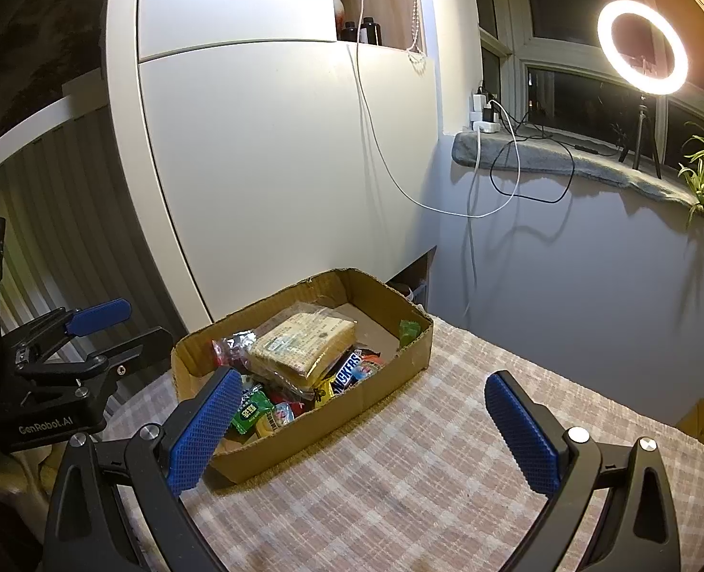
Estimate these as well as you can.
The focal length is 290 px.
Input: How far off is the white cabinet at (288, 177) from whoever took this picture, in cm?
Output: 41.1 centimetres.
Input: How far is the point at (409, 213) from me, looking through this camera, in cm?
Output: 66.8 centimetres.
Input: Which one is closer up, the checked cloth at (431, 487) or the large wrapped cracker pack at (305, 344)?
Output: The checked cloth.
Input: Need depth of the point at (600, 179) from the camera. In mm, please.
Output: 412 millimetres.
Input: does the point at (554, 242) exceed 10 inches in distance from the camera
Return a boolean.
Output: True
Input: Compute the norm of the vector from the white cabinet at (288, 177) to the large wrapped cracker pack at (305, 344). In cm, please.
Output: 25.8 centimetres.
